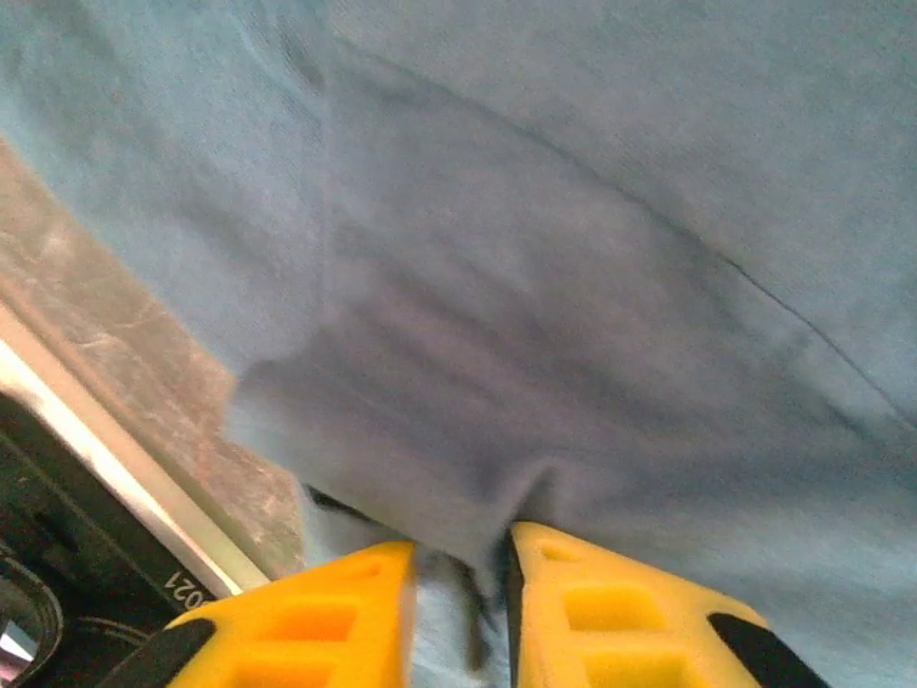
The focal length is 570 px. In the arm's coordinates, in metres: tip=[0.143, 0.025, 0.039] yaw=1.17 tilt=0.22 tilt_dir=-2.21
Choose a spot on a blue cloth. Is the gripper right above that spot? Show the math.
Blue cloth: pixel (565, 264)
Where the gripper would land: (467, 524)
Gap right in the picture ≈ 0.014 m
Gap up in the picture ≈ 0.042 m
Picture right, in the arm's axes = (cos(yaw), sin(yaw)) = (cos(1.17), sin(1.17)) = (0.390, 0.921)
Picture up, in the arm's axes = (-sin(yaw), cos(yaw)) = (-0.921, 0.390)
Move = gap right × picture right + gap up × picture up = 0.014 × (0.390, 0.921) + 0.042 × (-0.921, 0.390) = (-0.033, 0.029) m
New position = tip + move = (0.143, 0.025) + (-0.033, 0.029) = (0.110, 0.054) m
Distance to move = √((-0.033)² + 0.029²) = 0.044 m
Lined up (within 0.02 m)? 0.044 ≥ 0.02, so no
